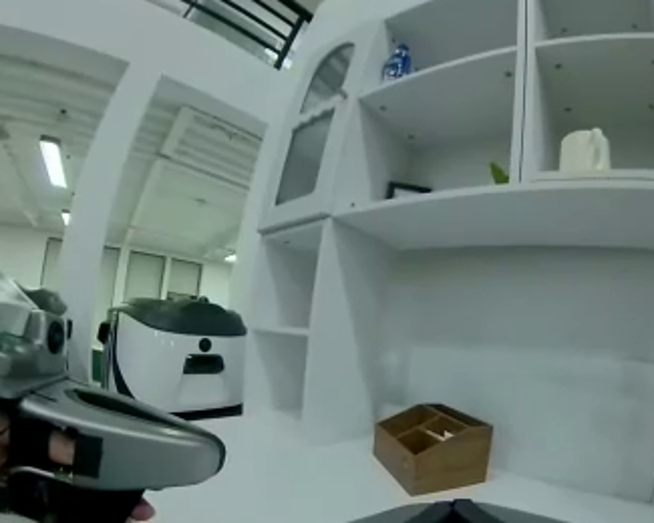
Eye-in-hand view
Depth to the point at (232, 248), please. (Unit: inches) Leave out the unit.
215.2
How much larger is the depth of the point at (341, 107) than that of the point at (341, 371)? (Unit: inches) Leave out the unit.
4.1
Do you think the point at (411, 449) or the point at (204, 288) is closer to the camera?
point at (411, 449)
